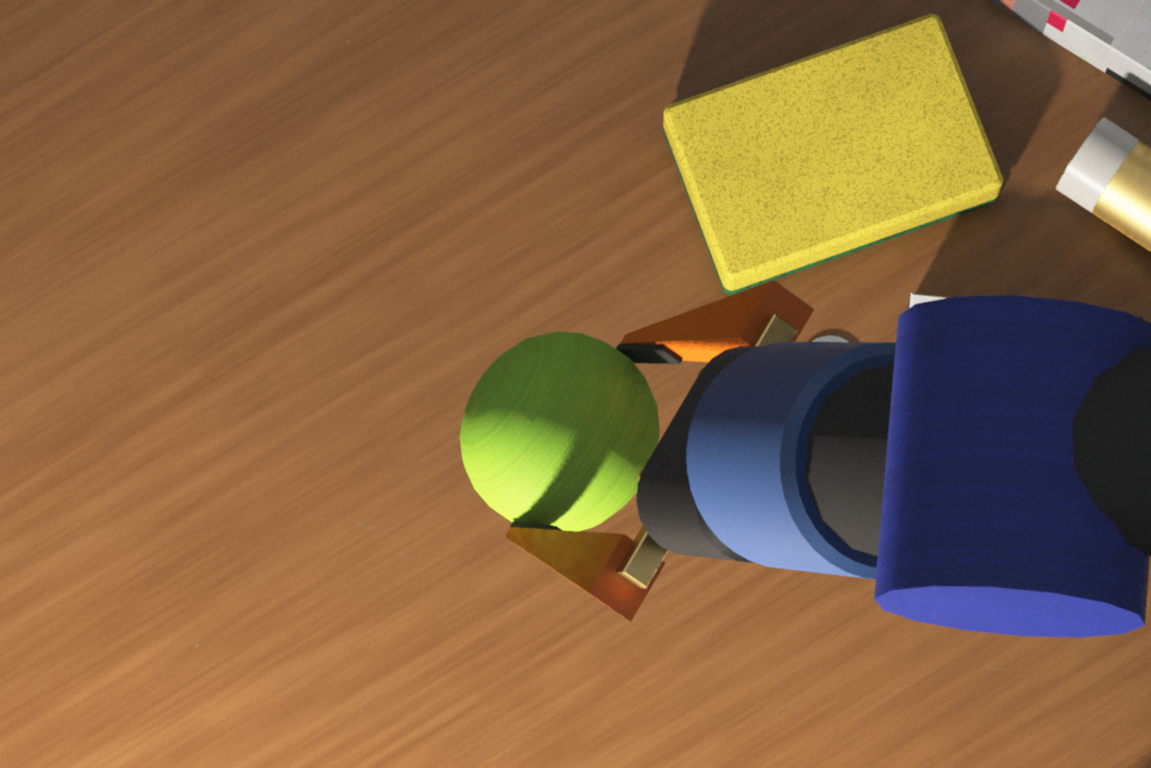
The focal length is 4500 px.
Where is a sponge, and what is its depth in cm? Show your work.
Location: (832, 154)
Endpoints: (691, 203), (973, 104)
Size in pixels = √((973 − 691)² + (203 − 104)²) = 299 px
True size ≈ 11.4 cm
Distance from the camera = focal length × true size / size in pixels = 4500 × 11.4 / 299 = 171.6 cm
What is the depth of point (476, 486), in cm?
136.2
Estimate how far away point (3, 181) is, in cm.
173.5
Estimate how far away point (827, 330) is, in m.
1.719
